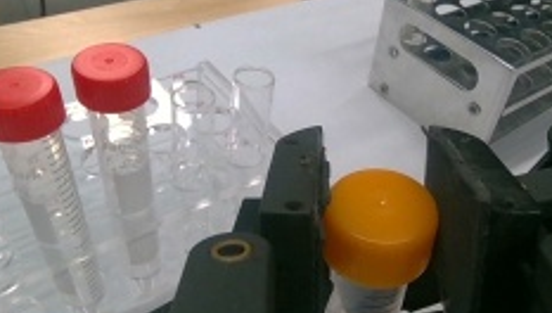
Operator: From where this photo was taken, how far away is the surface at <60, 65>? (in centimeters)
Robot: 37.1cm
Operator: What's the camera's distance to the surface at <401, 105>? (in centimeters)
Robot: 35.2cm
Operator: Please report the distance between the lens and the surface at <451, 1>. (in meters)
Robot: 0.323m
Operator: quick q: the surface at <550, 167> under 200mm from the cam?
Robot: Yes
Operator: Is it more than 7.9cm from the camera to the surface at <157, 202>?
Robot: Yes
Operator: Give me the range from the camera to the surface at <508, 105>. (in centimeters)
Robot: 29.1cm
